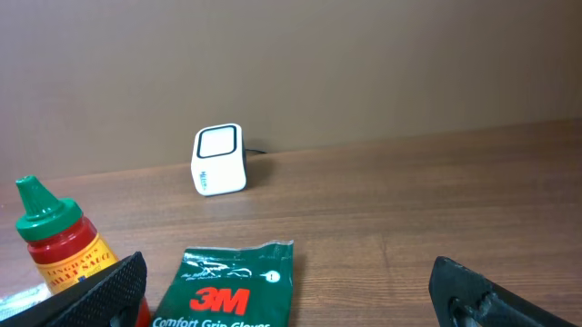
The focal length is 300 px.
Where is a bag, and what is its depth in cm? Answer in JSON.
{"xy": [231, 287], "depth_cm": 30.6}
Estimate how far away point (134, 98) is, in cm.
61.0
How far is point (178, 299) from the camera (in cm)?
29.8
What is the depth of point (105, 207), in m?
0.540
